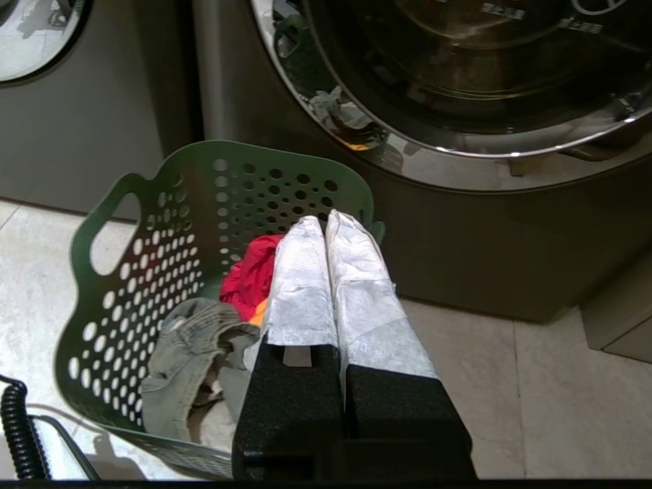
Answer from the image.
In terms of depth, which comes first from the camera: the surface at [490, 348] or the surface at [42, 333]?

It's the surface at [42, 333].

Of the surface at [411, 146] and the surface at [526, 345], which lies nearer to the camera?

That's the surface at [411, 146].

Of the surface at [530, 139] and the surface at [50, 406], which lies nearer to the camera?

Closer: the surface at [530, 139]

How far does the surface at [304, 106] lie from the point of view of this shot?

It's about 52.4 cm away.

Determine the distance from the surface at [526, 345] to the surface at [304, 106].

About 58.0 cm apart.

